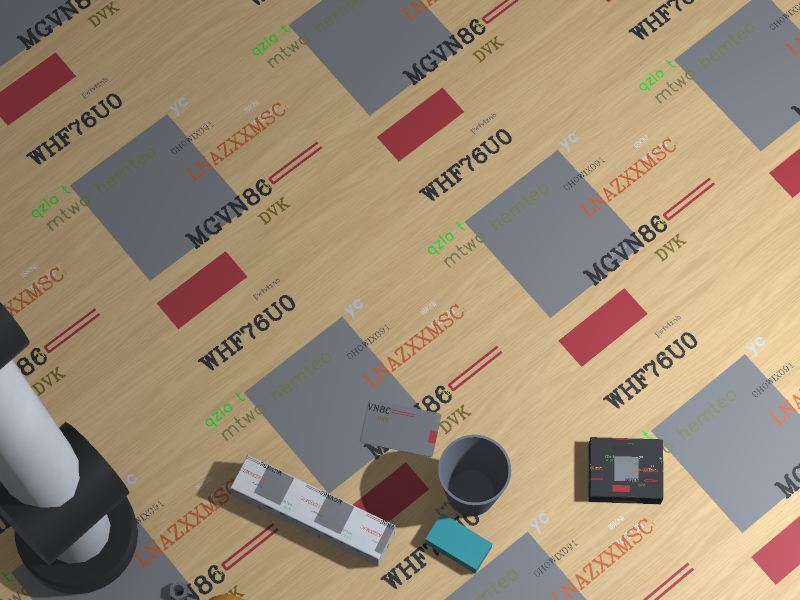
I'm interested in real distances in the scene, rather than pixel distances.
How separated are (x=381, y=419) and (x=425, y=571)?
188 millimetres

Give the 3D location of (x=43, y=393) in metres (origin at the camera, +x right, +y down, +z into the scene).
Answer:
(-0.418, 0.110, 2.794)

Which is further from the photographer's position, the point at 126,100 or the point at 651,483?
the point at 126,100

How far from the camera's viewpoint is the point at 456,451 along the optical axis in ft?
8.859

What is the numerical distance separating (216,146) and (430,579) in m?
0.595

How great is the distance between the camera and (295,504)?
2.713 m

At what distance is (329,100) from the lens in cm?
292.2

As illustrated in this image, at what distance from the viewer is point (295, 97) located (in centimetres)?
292.3

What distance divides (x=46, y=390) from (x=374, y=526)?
424mm

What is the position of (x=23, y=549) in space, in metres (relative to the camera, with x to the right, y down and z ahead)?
(-0.426, 0.282, 2.696)

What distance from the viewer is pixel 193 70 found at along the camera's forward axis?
2.933 meters

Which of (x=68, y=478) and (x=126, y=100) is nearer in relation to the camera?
(x=68, y=478)

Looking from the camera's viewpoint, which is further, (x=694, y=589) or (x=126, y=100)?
(x=126, y=100)

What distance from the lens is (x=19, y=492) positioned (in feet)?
8.128

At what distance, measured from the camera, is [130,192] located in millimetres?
2879

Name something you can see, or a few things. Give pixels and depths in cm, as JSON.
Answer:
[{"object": "box", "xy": [312, 510], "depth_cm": 271.1}, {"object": "block", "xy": [458, 543], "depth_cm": 271.7}]

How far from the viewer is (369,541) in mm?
2700

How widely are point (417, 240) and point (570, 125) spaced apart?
0.241 metres
